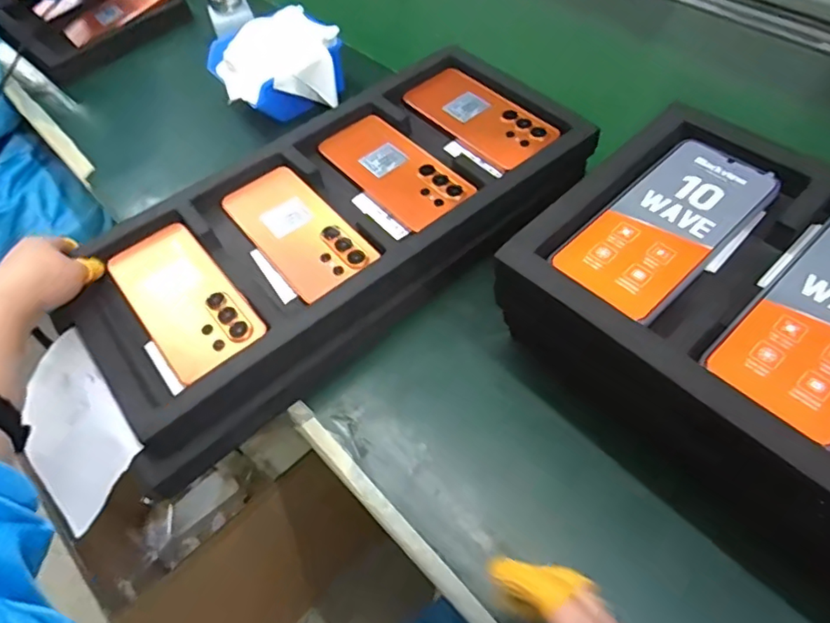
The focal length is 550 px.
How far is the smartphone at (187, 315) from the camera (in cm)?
46.8
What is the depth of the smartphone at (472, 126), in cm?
58.1
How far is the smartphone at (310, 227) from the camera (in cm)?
50.6
